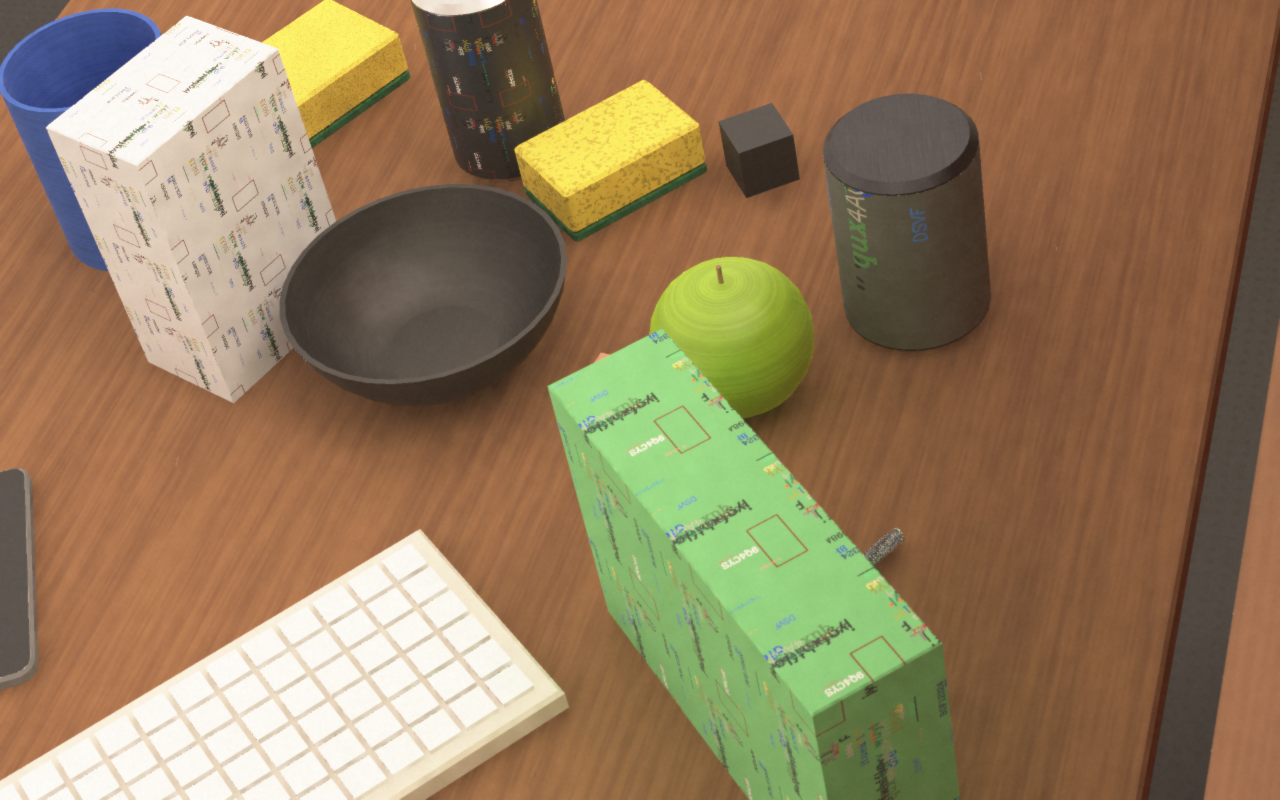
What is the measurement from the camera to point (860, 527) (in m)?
1.069

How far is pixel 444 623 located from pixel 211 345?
0.221 m

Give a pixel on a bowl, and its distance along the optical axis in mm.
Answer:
(426, 293), 1227 mm

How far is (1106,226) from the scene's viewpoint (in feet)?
3.893

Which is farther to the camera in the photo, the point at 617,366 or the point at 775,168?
the point at 775,168

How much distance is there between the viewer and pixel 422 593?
3.485 feet

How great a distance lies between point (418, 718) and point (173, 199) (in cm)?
28.8

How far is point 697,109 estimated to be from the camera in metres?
1.311

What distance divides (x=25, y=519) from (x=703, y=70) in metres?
0.464

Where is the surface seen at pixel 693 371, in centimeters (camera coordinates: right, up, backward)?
(2.2, 1.2, -94.6)

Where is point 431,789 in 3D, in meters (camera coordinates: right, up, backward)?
(-0.090, -0.169, -0.996)

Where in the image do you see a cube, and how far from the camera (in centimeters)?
(759, 150), 123.0 centimeters

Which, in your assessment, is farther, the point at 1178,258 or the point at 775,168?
the point at 775,168

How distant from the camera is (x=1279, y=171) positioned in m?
2.589

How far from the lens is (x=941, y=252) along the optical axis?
1.097 metres

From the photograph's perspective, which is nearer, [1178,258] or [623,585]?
[623,585]

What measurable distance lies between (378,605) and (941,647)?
32.7 centimetres

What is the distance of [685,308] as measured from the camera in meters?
1.092

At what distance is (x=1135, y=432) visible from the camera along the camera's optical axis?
3.554ft
